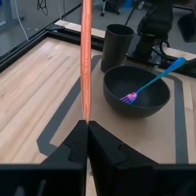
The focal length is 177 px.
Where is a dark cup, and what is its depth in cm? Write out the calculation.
Pixel: (119, 48)
Edge pixels: (103, 46), (127, 50)
Apparent size = √((127 - 103)² + (50 - 46)²) = 24 px
True size ≈ 6.7 cm
Distance from the camera = focal length × true size / apparent size = 177 × 6.7 / 24 = 49.4 cm
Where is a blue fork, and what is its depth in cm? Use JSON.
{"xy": [152, 82], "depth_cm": 42.3}
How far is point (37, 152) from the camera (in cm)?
33.9
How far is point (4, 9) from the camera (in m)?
2.714
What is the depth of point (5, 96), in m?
0.440
